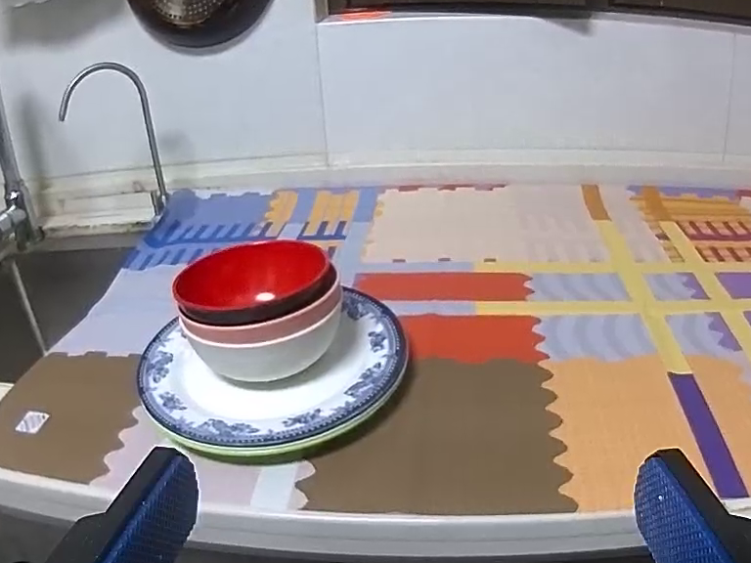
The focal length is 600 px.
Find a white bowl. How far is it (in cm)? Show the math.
Position in the image: (268, 360)
Opposite edges: (198, 354), (332, 339)
Apparent size = sqrt((332 - 198)^2 + (354 - 339)^2) = 135 px
True size ≈ 9.8 cm
Distance = focal length * true size / apparent size = 600 * 9.8 / 135 = 43.6 cm
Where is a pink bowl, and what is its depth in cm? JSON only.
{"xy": [300, 320], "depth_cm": 40.2}
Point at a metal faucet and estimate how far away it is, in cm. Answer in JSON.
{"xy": [13, 223], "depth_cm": 74.8}
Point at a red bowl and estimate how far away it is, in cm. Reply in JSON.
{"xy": [241, 284], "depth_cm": 47.1}
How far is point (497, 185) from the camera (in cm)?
82.9
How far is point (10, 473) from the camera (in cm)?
36.6
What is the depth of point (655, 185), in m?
0.81
